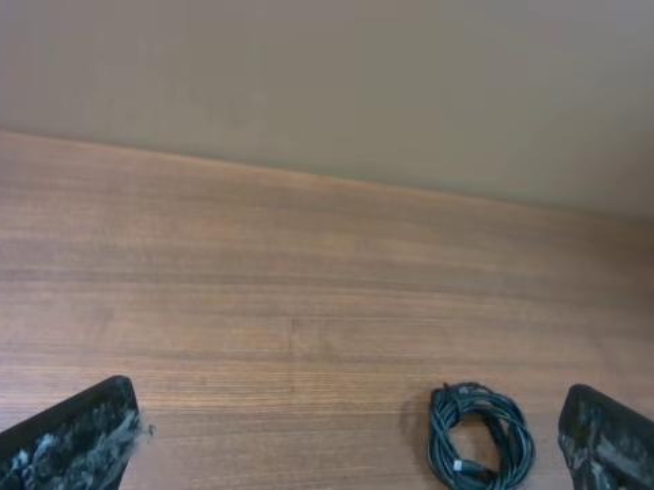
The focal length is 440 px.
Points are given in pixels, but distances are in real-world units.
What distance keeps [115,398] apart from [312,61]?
547 millimetres

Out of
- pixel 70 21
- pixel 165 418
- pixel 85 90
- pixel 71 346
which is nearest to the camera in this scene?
pixel 165 418

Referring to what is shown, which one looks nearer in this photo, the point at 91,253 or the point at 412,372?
the point at 412,372

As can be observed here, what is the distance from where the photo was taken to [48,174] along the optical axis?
0.532m

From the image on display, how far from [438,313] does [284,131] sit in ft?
1.078

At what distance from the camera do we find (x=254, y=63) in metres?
0.562

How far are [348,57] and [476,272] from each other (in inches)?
12.78

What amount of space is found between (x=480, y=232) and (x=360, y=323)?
285 mm

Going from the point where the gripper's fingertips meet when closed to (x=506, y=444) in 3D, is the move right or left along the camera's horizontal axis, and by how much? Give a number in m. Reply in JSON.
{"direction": "right", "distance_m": 0.150}

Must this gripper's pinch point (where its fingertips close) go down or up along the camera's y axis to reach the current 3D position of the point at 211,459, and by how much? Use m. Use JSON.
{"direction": "down", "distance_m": 0.124}

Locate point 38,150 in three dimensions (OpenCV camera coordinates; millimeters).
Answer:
(-354, -117, 563)

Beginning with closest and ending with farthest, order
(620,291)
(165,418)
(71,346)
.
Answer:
(165,418)
(71,346)
(620,291)

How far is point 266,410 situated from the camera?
36.7 cm

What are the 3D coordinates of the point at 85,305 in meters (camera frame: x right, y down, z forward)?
(-0.216, 0.054, 0.409)

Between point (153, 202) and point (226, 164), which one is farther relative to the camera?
point (226, 164)

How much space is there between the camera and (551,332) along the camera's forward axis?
0.509m

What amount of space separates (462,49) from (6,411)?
1.992ft

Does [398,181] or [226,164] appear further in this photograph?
[398,181]

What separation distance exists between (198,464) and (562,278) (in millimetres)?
517

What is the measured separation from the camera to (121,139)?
0.612 m

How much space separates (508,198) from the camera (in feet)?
2.438

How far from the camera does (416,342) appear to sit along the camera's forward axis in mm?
456

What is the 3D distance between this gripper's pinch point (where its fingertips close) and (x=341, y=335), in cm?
35.2

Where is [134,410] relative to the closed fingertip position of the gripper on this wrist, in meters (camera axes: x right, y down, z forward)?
(-0.047, 0.002, 0.003)

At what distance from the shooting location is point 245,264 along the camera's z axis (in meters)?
0.490

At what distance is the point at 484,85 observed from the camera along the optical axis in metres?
0.607

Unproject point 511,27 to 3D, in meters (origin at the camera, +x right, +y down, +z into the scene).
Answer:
(0.241, -0.283, 0.558)
